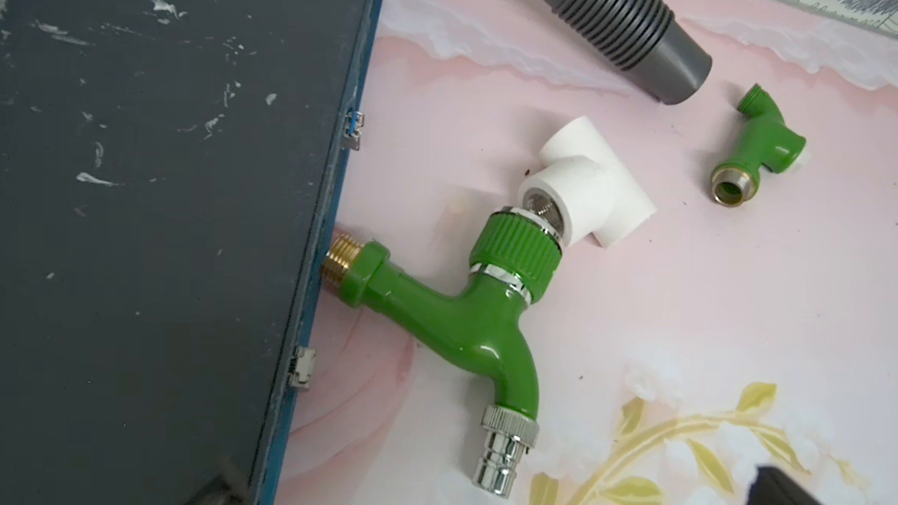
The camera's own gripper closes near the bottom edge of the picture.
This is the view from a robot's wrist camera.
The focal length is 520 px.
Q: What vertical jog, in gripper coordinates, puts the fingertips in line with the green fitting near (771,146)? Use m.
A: down 0.03 m
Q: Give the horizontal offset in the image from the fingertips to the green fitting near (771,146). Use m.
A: right 0.18 m
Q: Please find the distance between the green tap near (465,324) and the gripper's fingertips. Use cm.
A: 12 cm
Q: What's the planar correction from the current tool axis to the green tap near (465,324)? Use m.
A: left 0.01 m, down 0.05 m
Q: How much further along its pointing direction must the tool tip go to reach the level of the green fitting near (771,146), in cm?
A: 25 cm
